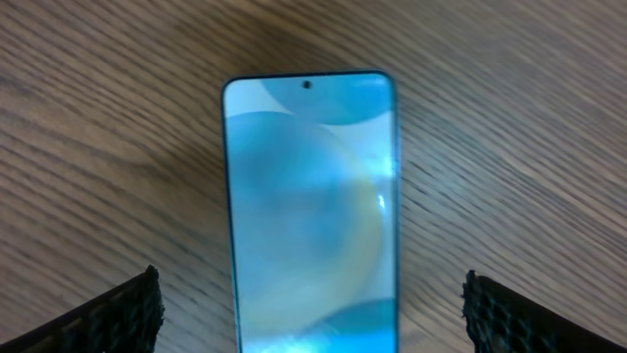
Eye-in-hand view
Input: How much reach is still needed along the approach axis to get level with the phone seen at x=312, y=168 (m)? Digits only.
Output: 0.052
Input: As the gripper's camera sees it, which way, up or down, to aim at the phone?
Output: up
